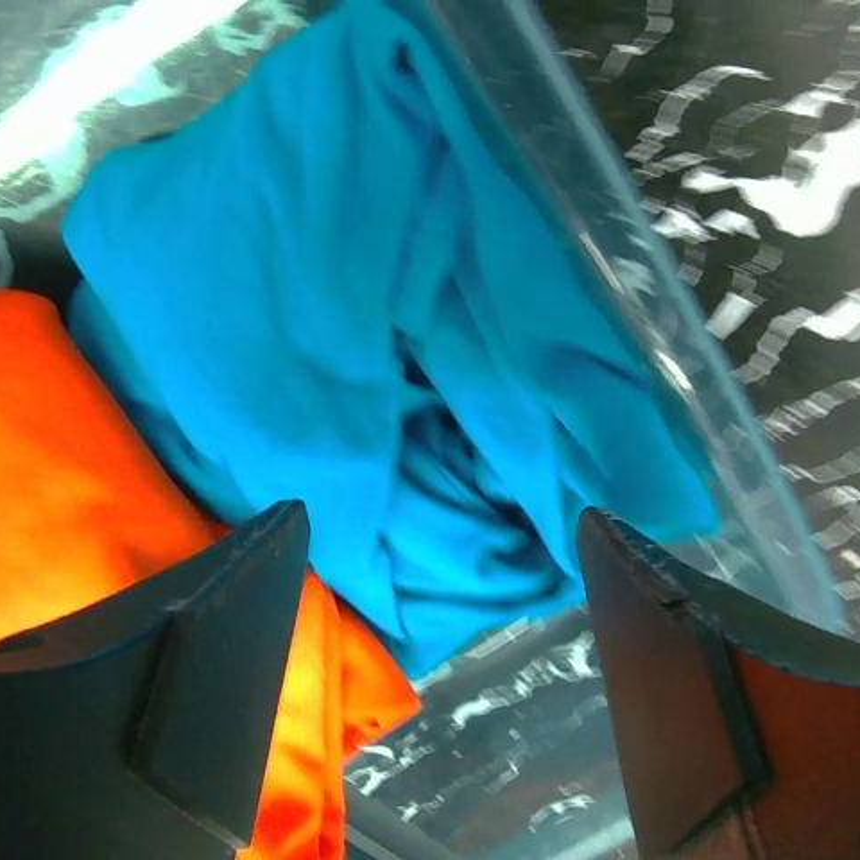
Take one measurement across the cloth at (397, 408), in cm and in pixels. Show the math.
Actual span ~ 16.4 cm
Edge pixels: (203, 116), (534, 614)
Span in the image = sqrt((534 - 203)**2 + (614 - 116)**2) = 598 px
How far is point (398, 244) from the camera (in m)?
0.142
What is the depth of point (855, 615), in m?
0.328
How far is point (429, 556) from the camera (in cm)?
20.5
